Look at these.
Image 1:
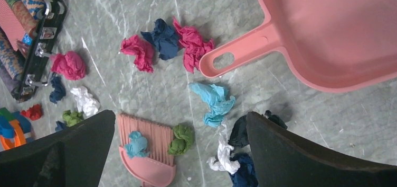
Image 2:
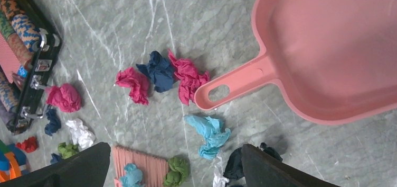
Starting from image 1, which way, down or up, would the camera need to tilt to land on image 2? up
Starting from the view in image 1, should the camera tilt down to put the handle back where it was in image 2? no
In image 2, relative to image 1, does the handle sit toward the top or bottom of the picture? bottom
